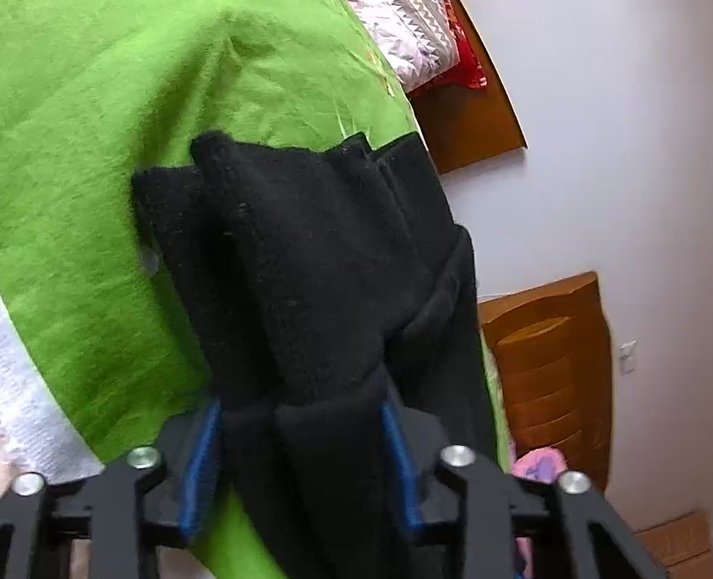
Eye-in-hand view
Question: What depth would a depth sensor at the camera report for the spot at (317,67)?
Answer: 18.1 cm.

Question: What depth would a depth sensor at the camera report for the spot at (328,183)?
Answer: 13.2 cm.

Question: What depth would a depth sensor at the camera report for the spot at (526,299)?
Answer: 161.4 cm.

